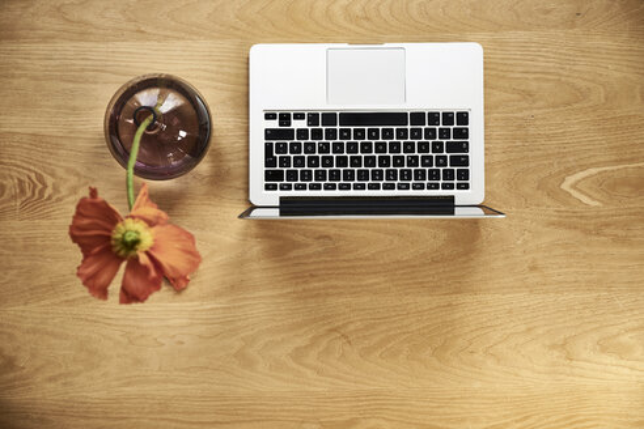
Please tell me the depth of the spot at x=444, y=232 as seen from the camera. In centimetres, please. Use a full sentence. From the viewpoint of this photo, the spot at x=444, y=232 is 95 centimetres away.
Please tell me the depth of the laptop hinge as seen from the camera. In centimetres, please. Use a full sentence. From the viewpoint of this photo, the laptop hinge is 93 centimetres away.
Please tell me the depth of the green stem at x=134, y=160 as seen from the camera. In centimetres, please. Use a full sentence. From the viewpoint of this photo, the green stem at x=134, y=160 is 76 centimetres away.
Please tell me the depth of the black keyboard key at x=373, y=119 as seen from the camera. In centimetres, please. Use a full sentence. From the viewpoint of this photo, the black keyboard key at x=373, y=119 is 93 centimetres away.
